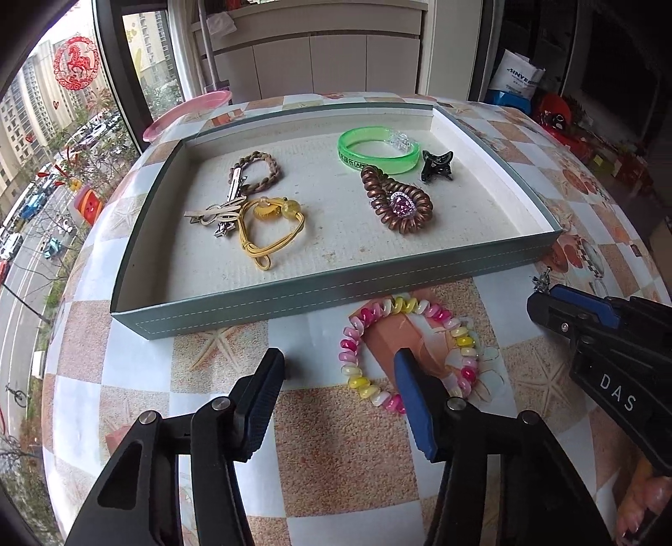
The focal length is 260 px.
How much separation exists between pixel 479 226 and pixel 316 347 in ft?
0.48

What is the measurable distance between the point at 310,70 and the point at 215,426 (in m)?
1.51

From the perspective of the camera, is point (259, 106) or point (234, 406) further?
point (259, 106)

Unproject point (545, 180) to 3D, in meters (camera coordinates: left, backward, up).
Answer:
(-0.249, -0.219, 0.129)

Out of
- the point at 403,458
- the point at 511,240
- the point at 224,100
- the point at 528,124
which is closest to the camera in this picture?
the point at 403,458

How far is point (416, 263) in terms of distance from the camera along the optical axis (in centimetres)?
11.9

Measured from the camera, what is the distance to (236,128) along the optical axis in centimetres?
21.8

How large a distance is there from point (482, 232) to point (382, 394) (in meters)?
0.14

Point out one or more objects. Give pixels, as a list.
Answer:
- green bangle (378, 150)
- coiled bracelet (402, 348)

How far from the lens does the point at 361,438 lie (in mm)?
106

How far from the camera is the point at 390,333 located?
13.3 cm

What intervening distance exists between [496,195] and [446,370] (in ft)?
0.54

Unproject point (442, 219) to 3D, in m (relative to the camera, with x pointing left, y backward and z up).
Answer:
(-0.074, -0.172, 0.049)

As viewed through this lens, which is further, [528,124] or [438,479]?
[528,124]

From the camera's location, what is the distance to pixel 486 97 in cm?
104.5

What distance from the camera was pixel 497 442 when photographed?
0.195 feet

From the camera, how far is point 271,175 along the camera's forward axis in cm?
19.2

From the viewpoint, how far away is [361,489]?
0.304 ft
